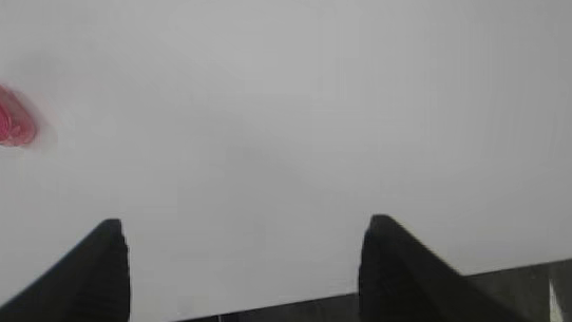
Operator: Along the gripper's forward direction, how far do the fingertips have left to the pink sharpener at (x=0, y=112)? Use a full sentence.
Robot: Counting only the direction the gripper points, the pink sharpener at (x=0, y=112) is ahead of the jaw tips by 172 mm.
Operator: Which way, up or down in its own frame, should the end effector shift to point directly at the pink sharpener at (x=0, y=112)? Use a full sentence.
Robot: In gripper coordinates, the vertical direction toward the pink sharpener at (x=0, y=112) is down.
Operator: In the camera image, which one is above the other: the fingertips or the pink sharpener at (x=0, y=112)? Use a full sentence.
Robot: The pink sharpener at (x=0, y=112) appears above the fingertips in the camera image.
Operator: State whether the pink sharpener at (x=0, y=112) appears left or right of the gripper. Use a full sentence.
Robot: In this image, the pink sharpener at (x=0, y=112) sits on the gripper's left.
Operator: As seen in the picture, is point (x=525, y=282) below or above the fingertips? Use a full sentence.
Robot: Point (x=525, y=282) appears below the fingertips in the picture.
